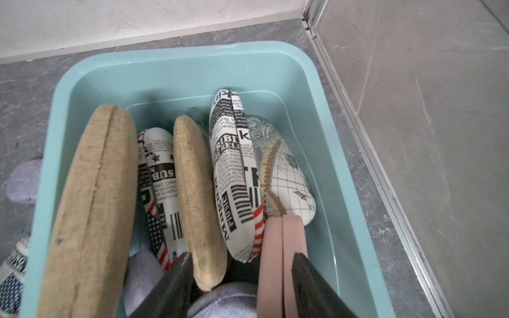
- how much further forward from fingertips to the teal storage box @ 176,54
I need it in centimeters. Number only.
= 12.4
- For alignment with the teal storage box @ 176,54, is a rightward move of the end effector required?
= No.
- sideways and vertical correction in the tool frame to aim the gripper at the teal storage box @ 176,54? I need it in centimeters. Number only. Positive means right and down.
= -6.4, -9.5
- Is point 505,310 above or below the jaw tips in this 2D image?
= Below.
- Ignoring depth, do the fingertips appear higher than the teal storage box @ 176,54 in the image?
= No.
